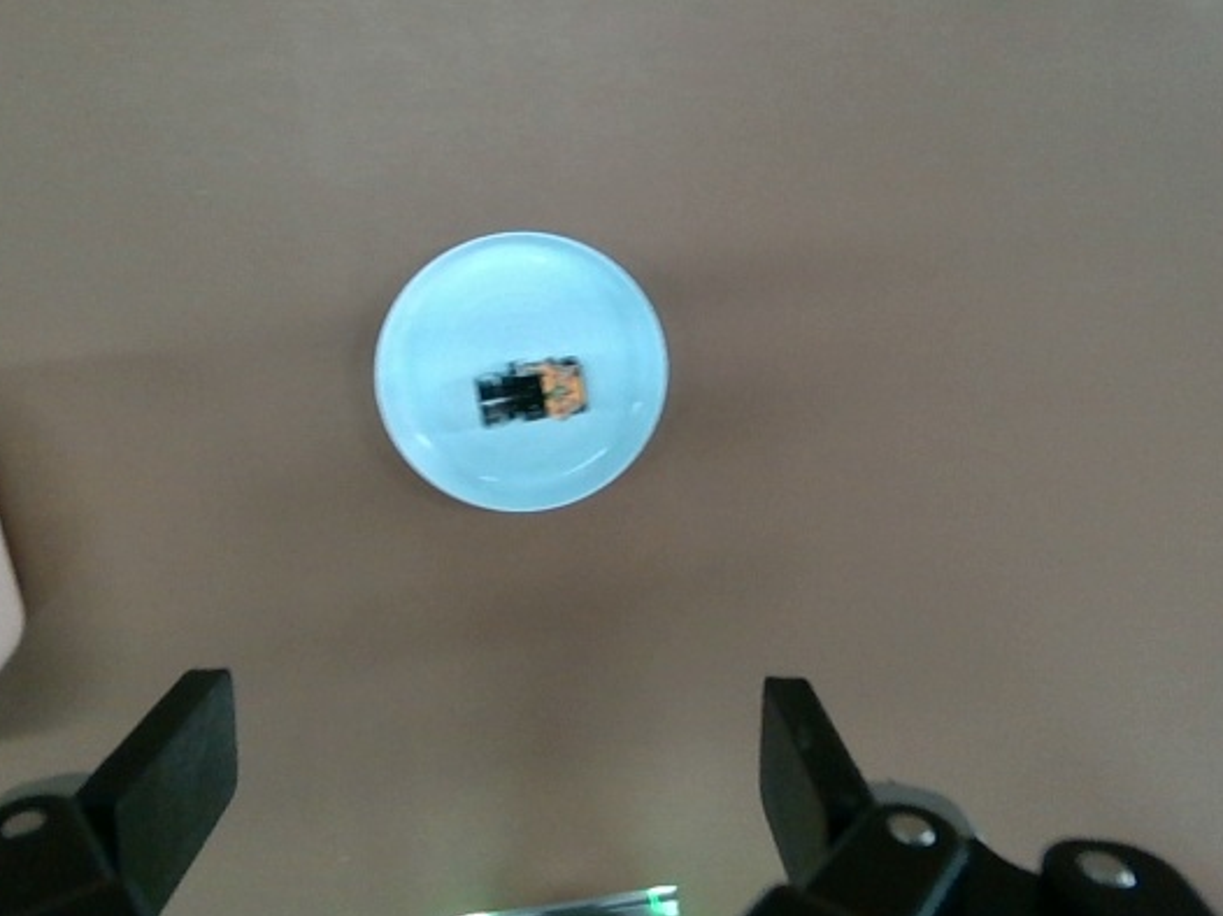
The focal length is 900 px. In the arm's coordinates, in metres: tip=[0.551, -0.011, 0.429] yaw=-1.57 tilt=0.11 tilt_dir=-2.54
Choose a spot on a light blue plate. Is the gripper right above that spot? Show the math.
Light blue plate: at (517, 296)
Where the gripper would land: (500, 327)
Offset right in the picture ≈ 0.012 m
Offset up in the picture ≈ 0.020 m
Picture right, in the arm's axes = (cos(yaw), sin(yaw)) = (cos(-1.57), sin(-1.57)) = (0.001, -1.000)
Picture up, in the arm's axes = (-sin(yaw), cos(yaw)) = (1.000, 0.001)
Move = offset right × picture right + offset up × picture up = 0.012 × (0.001, -1.000) + 0.020 × (1.000, 0.001) = (0.020, -0.012) m
New position = tip + move = (0.551, -0.011) + (0.020, -0.012) = (0.571, -0.023) m
Length of the move = √(0.020² + (-0.012)²) = 0.023 m
Lined up (within 0.02 m)? 0.023 ≥ 0.02, so no
